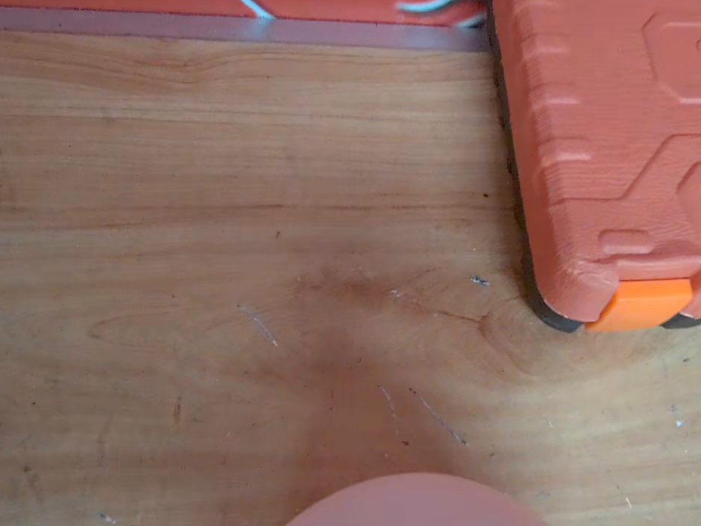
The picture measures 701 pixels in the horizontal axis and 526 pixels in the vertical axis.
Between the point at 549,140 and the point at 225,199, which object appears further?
the point at 225,199

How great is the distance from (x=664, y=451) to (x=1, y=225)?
1.019ft

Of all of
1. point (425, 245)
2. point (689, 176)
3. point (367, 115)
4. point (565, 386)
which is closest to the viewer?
point (689, 176)

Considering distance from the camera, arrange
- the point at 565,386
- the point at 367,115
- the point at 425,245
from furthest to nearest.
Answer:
the point at 367,115 → the point at 425,245 → the point at 565,386

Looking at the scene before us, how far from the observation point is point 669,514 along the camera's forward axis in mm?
183

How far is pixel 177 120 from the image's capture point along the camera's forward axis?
0.919ft

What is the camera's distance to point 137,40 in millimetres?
304

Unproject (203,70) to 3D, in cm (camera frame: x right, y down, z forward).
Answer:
(-7.1, -9.2, 29.3)

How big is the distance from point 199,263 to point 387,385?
101mm

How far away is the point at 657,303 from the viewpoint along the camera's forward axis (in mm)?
179

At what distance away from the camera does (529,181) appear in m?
0.209

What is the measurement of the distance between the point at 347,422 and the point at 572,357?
107mm

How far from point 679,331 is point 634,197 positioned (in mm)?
81

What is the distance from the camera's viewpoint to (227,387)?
223 millimetres

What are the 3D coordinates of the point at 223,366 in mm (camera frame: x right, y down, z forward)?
(-51, 42, 227)

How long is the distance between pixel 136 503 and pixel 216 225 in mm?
115

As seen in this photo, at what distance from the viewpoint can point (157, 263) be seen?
0.816 ft

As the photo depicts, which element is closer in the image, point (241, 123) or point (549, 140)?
point (549, 140)

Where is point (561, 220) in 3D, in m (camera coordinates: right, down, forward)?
(0.083, -0.016, 0.183)

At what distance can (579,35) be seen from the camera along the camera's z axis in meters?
0.218

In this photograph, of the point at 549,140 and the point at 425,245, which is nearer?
the point at 549,140

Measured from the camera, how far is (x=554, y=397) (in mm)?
208

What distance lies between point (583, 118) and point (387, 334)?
0.122 meters
